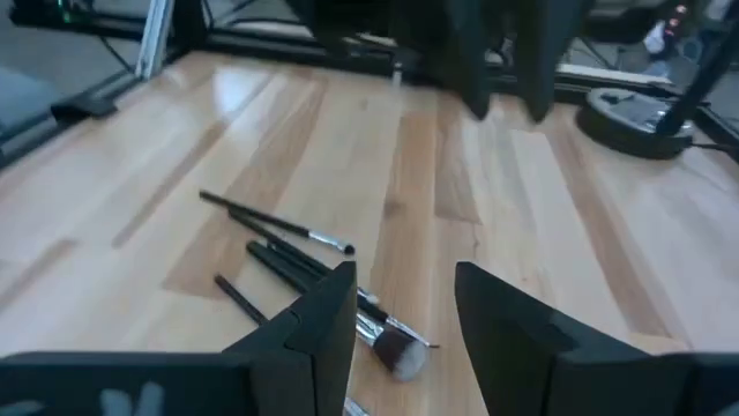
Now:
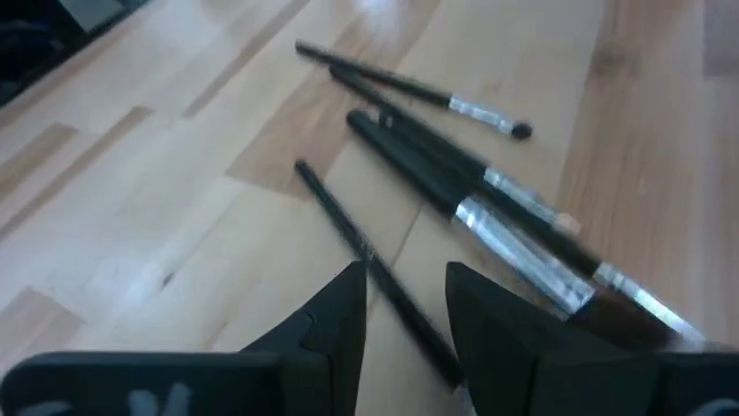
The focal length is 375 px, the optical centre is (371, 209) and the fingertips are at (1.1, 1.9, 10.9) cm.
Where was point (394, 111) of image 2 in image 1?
[275, 240]
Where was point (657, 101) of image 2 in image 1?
[415, 230]
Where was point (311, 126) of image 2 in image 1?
[219, 251]
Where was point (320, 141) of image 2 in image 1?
[228, 261]
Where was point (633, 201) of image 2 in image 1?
[403, 285]
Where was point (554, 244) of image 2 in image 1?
[367, 309]
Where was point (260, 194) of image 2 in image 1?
[191, 300]
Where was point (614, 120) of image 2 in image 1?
[395, 242]
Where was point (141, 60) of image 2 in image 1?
[56, 196]
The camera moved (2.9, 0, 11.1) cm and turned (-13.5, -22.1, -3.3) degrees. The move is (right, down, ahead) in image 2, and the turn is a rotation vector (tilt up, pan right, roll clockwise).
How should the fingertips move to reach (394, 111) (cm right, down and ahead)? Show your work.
In image 1: (275, 240)
Lens distortion: small
With the camera's turn undone = (275, 240) rotated by (13.5, 22.1, 3.3) degrees = (423, 149)
Shift in y = 149 - 111 = 38 px
Pixels from centre = 149 - 209 = -60 px
Depth = (focal length * move down - pixels from centre * move ahead) / shift = (375 * 0 - (-60) * 11.1) / 38 = (0 - (-666)) / 38 = 666 / 38 = 17.5 cm
Right of the camera = (x - centre x) * depth / focal length = (394 - 371) * 17.5 / 375 = 1.1 cm
Down from the camera = (y - centre y) * depth / focal length = (111 - 209) * 17.5 / 375 = -4.6 cm
From the fingertips = (right, down, depth) - fingertips = (1.1, -4.6, 17.5) - (1.1, 1.9, 10.9) = (0.0, -6.5, 6.6) cm
Between the fingers? no
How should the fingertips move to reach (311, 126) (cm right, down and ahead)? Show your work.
In image 1: (219, 251)
Lens distortion: small
With the camera's turn undone = (219, 251) rotated by (13.5, 22.1, 3.3) degrees = (372, 157)
Shift in x = 372 - 311 = 61 px
Pixels from centre = 372 - 371 = 1 px
Depth = (focal length * move right - pixels from centre * move ahead) / shift = (375 * 2.9 - 1 * 11.1) / 61 = (1087.5 - 11.1) / 61 = 1076.4 / 61 = 17.6 cm
Right of the camera = (x - centre x) * depth / focal length = (311 - 371) * 17.6 / 375 = -2.8 cm
Down from the camera = (y - centre y) * depth / focal length = (126 - 209) * 17.6 / 375 = -3.9 cm
From the fingertips = (right, down, depth) - fingertips = (-2.8, -3.9, 17.6) - (1.1, 1.9, 10.9) = (-3.9, -5.8, 6.7) cm
Between the fingers? no
